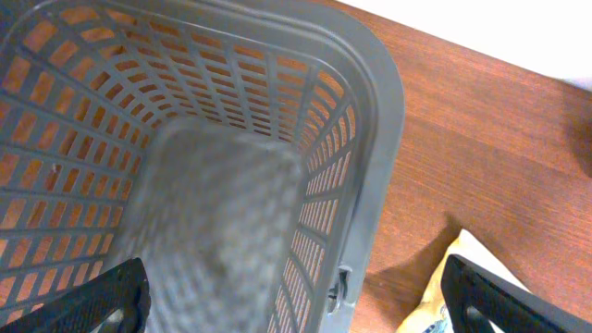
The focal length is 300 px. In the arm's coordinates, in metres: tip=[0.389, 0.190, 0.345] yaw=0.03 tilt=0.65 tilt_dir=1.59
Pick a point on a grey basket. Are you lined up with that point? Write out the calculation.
Grey basket: pixel (218, 103)
Going straight down, the gripper lands at: (292, 237)
Error right in the picture: about -0.090 m
Error up in the picture: about 0.157 m
Picture right, in the arm's axes = (cos(yaw), sin(yaw)) = (cos(0.03), sin(0.03)) = (1.000, 0.030)
Picture up, in the arm's axes = (-sin(yaw), cos(yaw)) = (-0.030, 1.000)
Move = error right * picture right + error up * picture up = -0.090 * (1.000, 0.030) + 0.157 * (-0.030, 1.000) = (-0.095, 0.154) m
Goal = tip + move = (0.389, 0.190) + (-0.095, 0.154) = (0.294, 0.344) m
Distance to move = sqrt((-0.095)^2 + 0.154^2) = 0.181 m
Lined up (within 0.02 m)? 0.181 >= 0.02, so no
